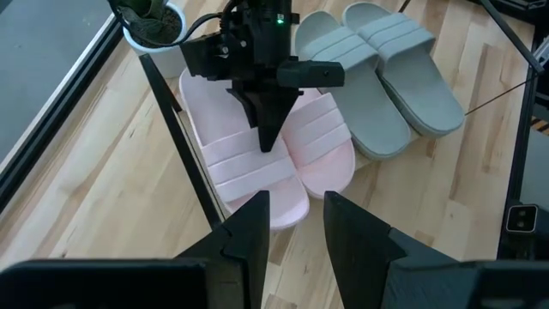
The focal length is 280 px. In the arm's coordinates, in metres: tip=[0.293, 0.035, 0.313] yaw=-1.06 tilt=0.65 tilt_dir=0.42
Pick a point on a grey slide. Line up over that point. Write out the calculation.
Grey slide: at (420, 93)
Spot straight below the gripper: (269, 233)
Error right in the image ≈ 0.229 m
Error up in the image ≈ 0.204 m
Image right, in the arm's axes = (cos(yaw), sin(yaw)) = (cos(-1.06), sin(-1.06)) = (0.489, -0.872)
Image up, in the arm's axes = (-sin(yaw), cos(yaw)) = (0.872, 0.489)
Move = error right · image right + error up · image up = 0.229 · (0.489, -0.872) + 0.204 · (0.872, 0.489) = (0.290, -0.100) m
Target = tip + move = (0.293, 0.035) + (0.290, -0.100) = (0.583, -0.065) m
Distance to move = √(0.290² + (-0.100)²) = 0.307 m
Already lined up (within 0.02 m)? 0.307 ≥ 0.02, so no
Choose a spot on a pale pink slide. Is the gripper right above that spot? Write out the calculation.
Pale pink slide: at (315, 131)
Spot straight below the gripper: (269, 233)
Error right in the image ≈ 0.052 m
Error up in the image ≈ 0.120 m
Image right, in the arm's axes = (cos(yaw), sin(yaw)) = (cos(-1.06), sin(-1.06)) = (0.489, -0.872)
Image up, in the arm's axes = (-sin(yaw), cos(yaw)) = (0.872, 0.489)
Move = error right · image right + error up · image up = 0.052 · (0.489, -0.872) + 0.120 · (0.872, 0.489) = (0.130, 0.013) m
Target = tip + move = (0.293, 0.035) + (0.130, 0.013) = (0.423, 0.048) m
Distance to move = √(0.130² + 0.013²) = 0.131 m
Lined up (within 0.02 m)? 0.131 ≥ 0.02, so no
